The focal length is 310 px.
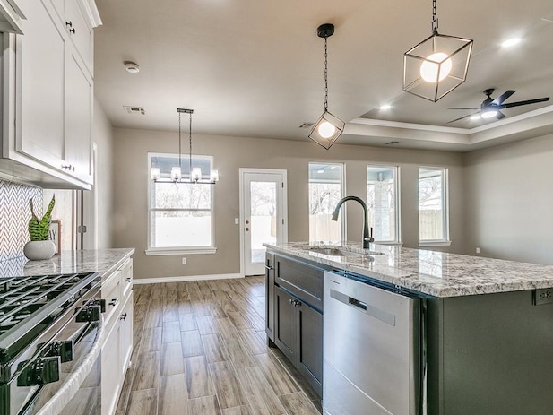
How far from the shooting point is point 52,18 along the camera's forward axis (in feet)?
4.82

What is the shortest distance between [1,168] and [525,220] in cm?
780

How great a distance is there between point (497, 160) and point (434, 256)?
251 inches

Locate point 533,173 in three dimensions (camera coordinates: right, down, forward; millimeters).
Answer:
(4999, -663, 5950)

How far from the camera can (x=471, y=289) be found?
1.08 meters

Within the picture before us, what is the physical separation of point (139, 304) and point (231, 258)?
6.78 ft

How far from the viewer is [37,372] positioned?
0.67 metres

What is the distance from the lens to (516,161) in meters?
6.27

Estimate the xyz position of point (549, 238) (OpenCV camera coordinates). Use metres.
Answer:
(5.05, 0.58, 5.66)

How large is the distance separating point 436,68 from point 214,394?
246 centimetres

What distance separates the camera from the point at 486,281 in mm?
1135

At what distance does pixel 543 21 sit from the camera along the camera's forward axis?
2.56m

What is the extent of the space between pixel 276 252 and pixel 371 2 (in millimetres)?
2020

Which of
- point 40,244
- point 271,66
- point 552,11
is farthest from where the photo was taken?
point 271,66

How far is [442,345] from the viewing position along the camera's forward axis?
3.51 feet

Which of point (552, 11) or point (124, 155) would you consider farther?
point (124, 155)

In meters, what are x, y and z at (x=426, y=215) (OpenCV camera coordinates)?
(3.56, 0.19, 7.28)

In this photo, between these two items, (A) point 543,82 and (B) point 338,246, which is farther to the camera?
(A) point 543,82

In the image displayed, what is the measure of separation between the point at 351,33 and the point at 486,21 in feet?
3.43

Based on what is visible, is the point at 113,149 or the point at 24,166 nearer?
the point at 24,166

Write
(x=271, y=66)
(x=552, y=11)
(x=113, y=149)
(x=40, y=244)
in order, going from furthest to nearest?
(x=113, y=149) → (x=271, y=66) → (x=552, y=11) → (x=40, y=244)

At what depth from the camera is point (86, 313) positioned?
1.08 meters

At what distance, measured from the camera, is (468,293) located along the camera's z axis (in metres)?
1.07
